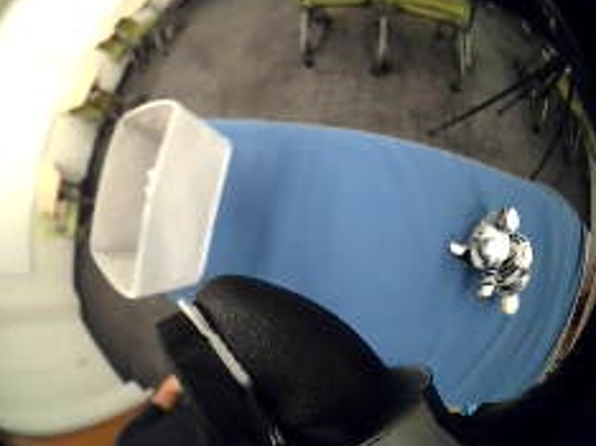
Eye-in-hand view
**Question:** ok so the spot at pixel [248, 57] and the spot at pixel [222, 133], which one is further away from the camera in this shot
**Answer:** spot at pixel [248, 57]

**Question:** ok so the spot at pixel [115, 309] and the spot at pixel [347, 309], which one is further away from the camera in this shot
**Answer:** spot at pixel [115, 309]

**Question:** How far from the camera would you say the spot at pixel [197, 105] is (meters)?
**Answer:** 1.226

**Question:** I want to know how far the spot at pixel [222, 133] is from the spot at pixel [248, 57]. [meters]
**Answer:** 1.340

**Question:** Tell me how far into the scene the spot at pixel [113, 98] sits, measured from the camera. [meters]
**Answer:** 1.124

